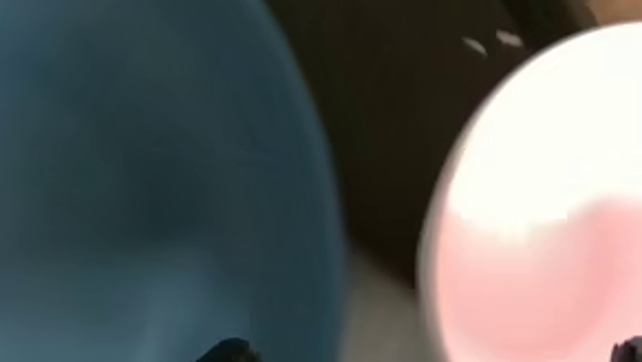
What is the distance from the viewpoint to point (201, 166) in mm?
187

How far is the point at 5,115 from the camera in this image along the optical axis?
0.188 m

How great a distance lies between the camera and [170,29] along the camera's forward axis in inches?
6.69

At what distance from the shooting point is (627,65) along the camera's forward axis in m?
0.102

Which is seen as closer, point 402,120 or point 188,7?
point 188,7

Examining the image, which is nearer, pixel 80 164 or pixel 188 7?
pixel 188 7

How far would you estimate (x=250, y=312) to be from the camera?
0.584 feet

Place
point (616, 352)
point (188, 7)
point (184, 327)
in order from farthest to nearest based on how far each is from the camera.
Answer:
1. point (184, 327)
2. point (188, 7)
3. point (616, 352)

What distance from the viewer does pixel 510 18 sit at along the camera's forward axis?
0.628 ft

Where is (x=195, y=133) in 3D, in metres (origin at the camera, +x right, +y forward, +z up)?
(-0.031, 0.186, 0.012)

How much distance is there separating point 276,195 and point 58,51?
2.91 inches

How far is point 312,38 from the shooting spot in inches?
7.53

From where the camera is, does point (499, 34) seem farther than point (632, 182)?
Yes

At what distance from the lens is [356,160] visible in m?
0.188

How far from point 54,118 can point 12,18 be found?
0.027 meters

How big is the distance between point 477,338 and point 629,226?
0.096ft

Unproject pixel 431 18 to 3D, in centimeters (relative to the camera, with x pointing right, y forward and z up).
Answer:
(3.0, 19.2, 4.4)

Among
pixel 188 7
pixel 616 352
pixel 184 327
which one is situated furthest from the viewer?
pixel 184 327

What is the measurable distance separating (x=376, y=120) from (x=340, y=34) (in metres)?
0.025

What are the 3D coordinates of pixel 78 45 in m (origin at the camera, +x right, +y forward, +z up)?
(-0.060, 0.189, 0.035)

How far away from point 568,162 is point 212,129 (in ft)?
0.332

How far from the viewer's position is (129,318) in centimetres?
18.3

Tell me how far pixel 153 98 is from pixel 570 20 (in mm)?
114
